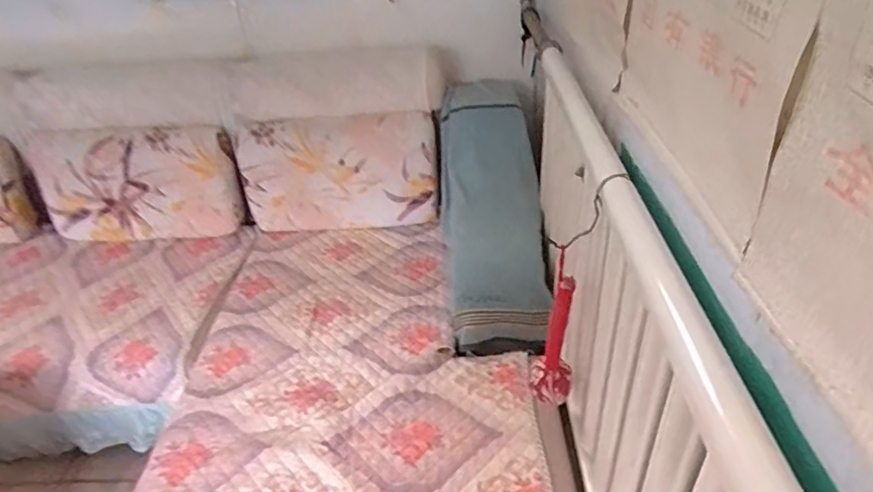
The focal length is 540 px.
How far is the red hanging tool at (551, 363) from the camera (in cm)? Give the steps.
Opposite edges: (561, 248), (554, 405)
Real span parallel to the image plane ≈ 25.4 cm
Span in pixels = √((561 - 554)² + (405 - 248)²) = 157 px
Distance from the camera = focal length × real span / span in pixels = 540 × 25.4 / 157 = 87.4 cm
